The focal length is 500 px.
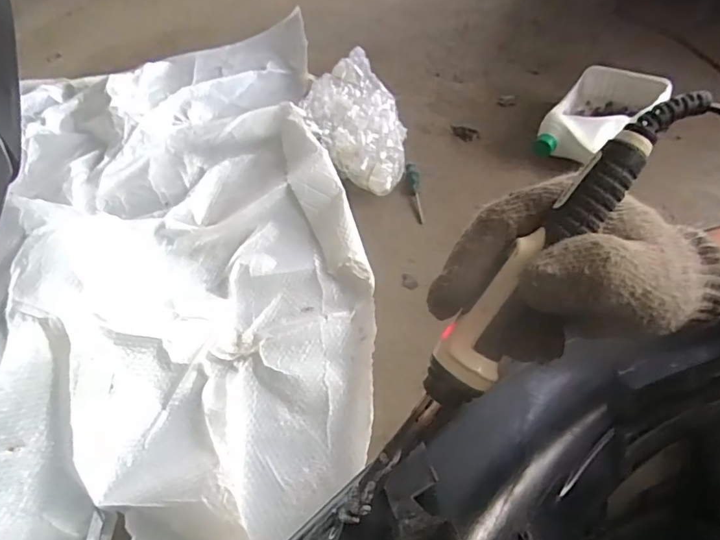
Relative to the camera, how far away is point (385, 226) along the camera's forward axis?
114.9 cm

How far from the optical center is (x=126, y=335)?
859mm

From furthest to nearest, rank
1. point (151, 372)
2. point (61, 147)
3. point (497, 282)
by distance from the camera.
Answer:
point (61, 147) > point (151, 372) > point (497, 282)

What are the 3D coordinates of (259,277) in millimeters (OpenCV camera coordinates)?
(-219, 18, 1065)

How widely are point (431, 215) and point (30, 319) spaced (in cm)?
83.6

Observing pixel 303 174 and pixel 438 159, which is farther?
pixel 438 159

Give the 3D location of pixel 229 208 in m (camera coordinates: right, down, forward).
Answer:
(-0.325, -0.148, 1.234)

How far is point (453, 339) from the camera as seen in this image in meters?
0.226

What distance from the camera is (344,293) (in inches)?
40.48

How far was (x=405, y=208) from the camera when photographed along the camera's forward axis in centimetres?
119.3

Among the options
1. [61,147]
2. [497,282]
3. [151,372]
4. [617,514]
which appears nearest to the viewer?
[497,282]

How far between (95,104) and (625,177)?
5.566 feet

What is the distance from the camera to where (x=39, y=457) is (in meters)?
0.776

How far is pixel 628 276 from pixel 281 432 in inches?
28.57

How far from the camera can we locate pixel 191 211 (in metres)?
1.235

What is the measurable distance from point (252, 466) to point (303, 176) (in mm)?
694

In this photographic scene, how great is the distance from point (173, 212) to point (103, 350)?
480mm

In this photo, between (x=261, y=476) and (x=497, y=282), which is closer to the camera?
(x=497, y=282)

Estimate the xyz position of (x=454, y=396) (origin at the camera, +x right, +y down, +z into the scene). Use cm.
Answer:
(4.3, 5.9, 22.9)

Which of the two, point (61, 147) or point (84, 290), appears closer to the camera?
point (84, 290)

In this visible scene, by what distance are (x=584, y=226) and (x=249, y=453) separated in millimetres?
731

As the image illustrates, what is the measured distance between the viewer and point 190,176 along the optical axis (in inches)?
53.44

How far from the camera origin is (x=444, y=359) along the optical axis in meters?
0.225
